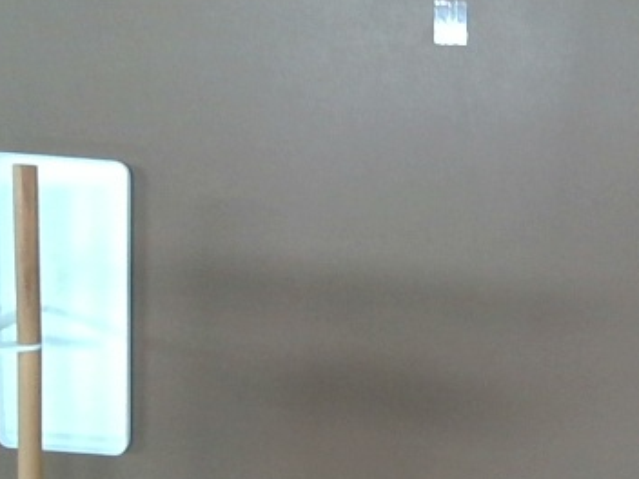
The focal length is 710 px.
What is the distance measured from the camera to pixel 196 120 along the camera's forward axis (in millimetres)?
557

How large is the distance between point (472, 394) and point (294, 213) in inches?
8.09

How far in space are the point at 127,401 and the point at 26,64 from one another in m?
0.274

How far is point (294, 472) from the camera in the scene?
590 millimetres

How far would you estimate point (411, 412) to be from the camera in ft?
1.870

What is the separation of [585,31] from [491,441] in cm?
33.4

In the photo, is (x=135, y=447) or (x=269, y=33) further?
(x=135, y=447)

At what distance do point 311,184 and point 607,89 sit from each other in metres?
0.237

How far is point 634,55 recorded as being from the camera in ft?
1.666

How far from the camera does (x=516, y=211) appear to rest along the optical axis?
1.758 feet

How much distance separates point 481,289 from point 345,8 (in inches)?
9.39

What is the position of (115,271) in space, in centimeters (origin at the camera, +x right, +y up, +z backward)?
(-15.9, -2.5, -57.7)

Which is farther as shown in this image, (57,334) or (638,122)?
(57,334)

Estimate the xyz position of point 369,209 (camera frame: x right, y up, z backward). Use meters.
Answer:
(0.040, 0.023, -0.550)

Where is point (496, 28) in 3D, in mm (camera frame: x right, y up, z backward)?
(133, 158, -518)

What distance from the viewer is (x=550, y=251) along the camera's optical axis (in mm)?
537

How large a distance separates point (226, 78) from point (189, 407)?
26.6 centimetres

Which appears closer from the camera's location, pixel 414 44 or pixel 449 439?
pixel 414 44

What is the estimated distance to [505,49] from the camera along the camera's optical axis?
520 millimetres

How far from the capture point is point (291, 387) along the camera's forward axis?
0.579m

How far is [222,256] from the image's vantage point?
1.870 feet
